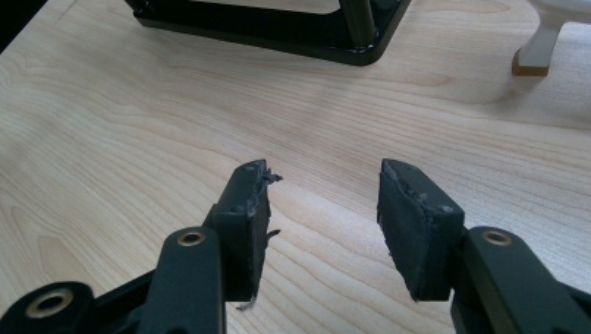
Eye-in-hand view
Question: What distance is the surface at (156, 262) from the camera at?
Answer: Approximately 20.6 centimetres

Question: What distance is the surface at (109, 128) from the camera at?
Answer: Approximately 28.3 centimetres

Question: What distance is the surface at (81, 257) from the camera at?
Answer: Approximately 23.2 centimetres

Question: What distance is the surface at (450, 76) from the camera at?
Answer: Approximately 18.4 centimetres

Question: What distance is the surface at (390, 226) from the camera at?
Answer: Approximately 9.4 centimetres

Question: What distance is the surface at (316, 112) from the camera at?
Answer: Approximately 20.9 centimetres

